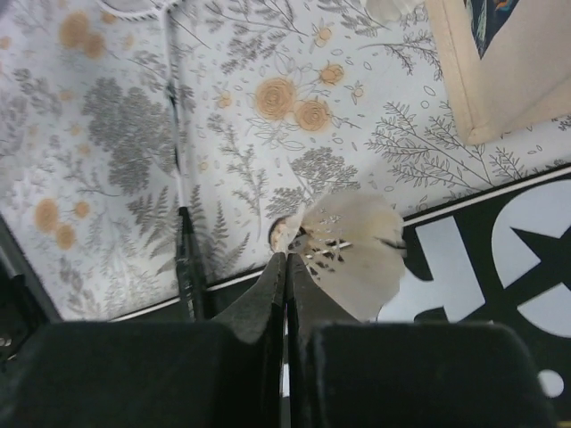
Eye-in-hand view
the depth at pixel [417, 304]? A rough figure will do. 10 inches
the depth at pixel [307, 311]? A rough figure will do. 3 inches
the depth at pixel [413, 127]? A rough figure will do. 11 inches
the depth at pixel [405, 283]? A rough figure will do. 10 inches
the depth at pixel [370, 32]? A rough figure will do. 12 inches
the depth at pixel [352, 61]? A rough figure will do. 12 inches
